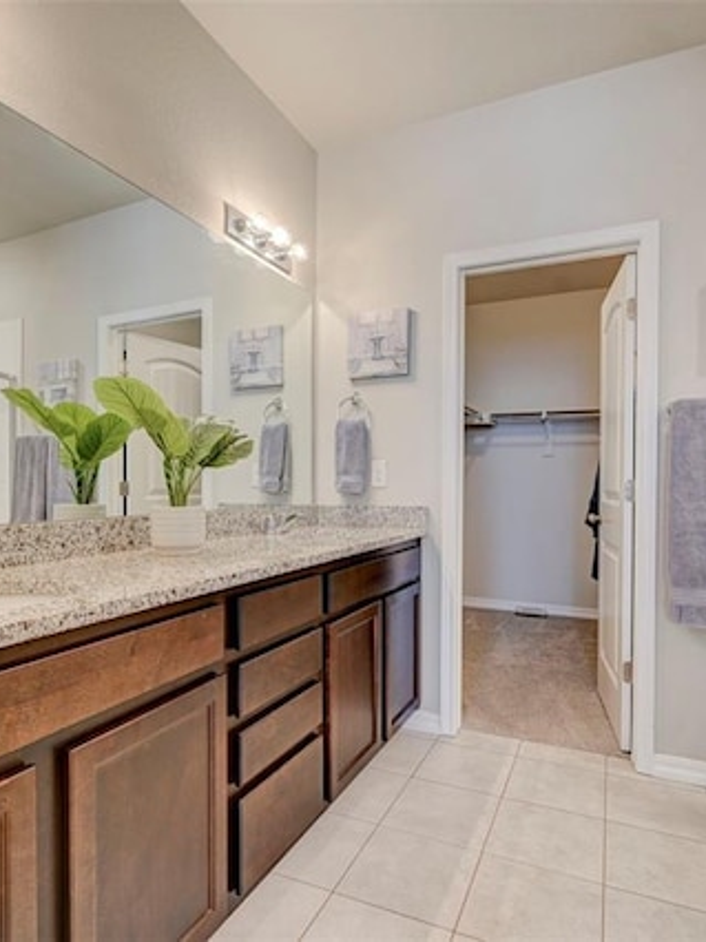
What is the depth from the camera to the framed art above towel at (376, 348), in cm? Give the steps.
Edges: (381, 310), (380, 379)
True size parallel to the image plane ≈ 30.3 cm
Apparent size = √((381 - 380)² + (379 - 310)²) = 69 px
Focal length ≈ 580 px
Depth = focal length × true size / apparent size = 580 × 30.3 / 69 = 254.7 cm
